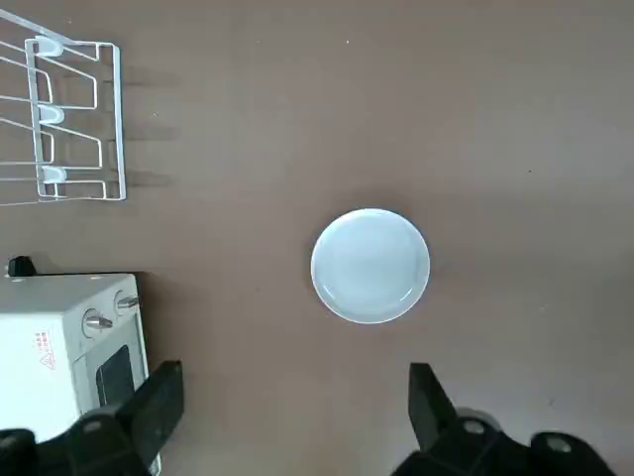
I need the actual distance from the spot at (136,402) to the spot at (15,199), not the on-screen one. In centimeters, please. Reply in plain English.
Looks like 67.8 centimetres.

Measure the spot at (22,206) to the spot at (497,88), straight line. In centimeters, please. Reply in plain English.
My estimate is 76.7 centimetres.

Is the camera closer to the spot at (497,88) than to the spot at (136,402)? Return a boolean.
False

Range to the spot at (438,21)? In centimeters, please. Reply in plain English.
54.9 centimetres from the camera.

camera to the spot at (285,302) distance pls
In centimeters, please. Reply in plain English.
Approximately 63.6 centimetres.

